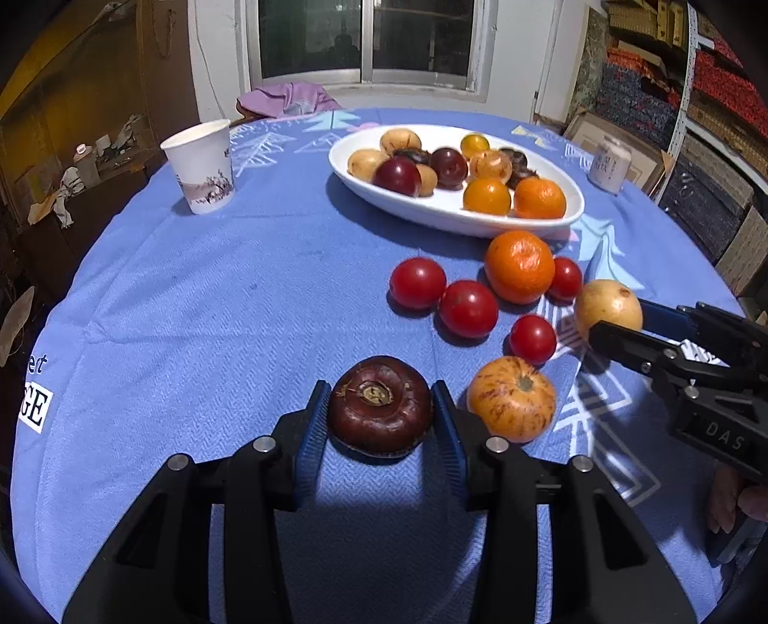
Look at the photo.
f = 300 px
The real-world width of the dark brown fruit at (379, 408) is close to 3.9 cm.
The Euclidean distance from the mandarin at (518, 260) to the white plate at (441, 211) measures 5.7 cm.
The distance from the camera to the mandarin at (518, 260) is 15.4 cm.
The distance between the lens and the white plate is 17.5 cm.
